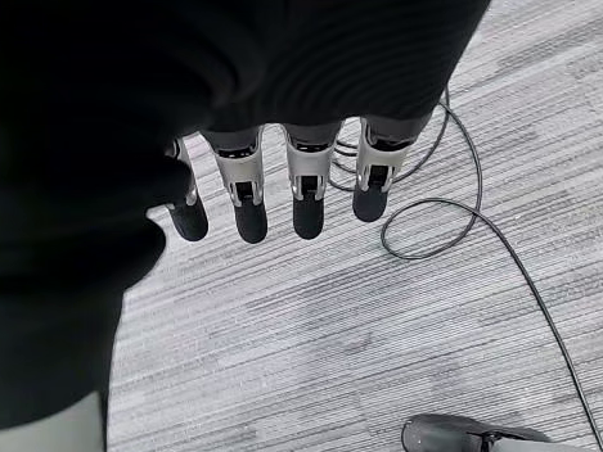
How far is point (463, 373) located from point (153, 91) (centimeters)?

Roughly 65.0 cm.

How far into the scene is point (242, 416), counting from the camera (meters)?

Maybe 0.689 m.

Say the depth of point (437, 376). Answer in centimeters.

It's roughly 60.7 cm from the lens.

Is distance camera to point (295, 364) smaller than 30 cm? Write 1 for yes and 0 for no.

0

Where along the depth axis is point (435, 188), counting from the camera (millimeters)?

About 684 mm.

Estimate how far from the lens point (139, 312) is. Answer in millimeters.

The depth is 817 mm.

